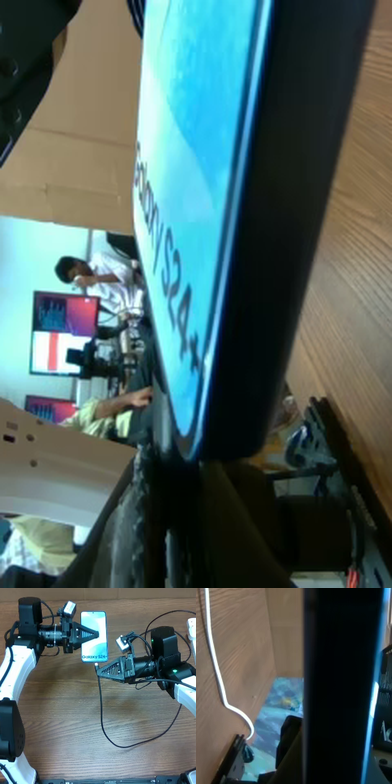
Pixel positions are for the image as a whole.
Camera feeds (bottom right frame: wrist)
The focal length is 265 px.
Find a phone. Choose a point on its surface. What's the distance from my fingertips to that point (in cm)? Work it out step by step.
Where the fingertips would meet: pixel (315, 740), depth ≈ 9.5 cm
Phone: pixel (351, 622), depth ≈ 4.7 cm
Ahead = object depth - fingertip depth = 4.7 - 9.5 = -4.8 cm
Right of the fingertips ≈ 0.7 cm
Down from the fingertips ≈ -3.8 cm
Distance = √(ahead² + right² + down²) = √((-4.8)² + 0.7² + (-3.8)²) = 6.2 cm
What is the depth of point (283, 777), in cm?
6.1
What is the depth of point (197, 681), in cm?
49.6
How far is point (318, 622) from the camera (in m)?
0.047
